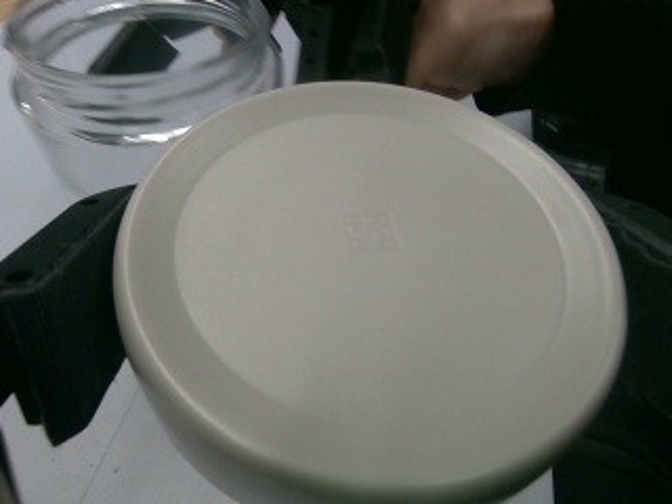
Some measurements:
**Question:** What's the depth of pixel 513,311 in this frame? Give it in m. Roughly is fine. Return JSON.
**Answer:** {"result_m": 0.07}

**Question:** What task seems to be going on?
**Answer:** The gripper seems to be handling a round lid, perhaps one for an open jar.

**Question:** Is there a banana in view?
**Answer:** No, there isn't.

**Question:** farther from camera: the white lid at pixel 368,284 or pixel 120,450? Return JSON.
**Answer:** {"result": "pixel 120,450"}

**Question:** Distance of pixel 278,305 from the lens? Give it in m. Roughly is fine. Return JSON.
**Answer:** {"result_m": 0.07}

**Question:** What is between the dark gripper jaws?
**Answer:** A round, off-white lid-like object is between the jaws.

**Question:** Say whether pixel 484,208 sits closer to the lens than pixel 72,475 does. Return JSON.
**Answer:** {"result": true}

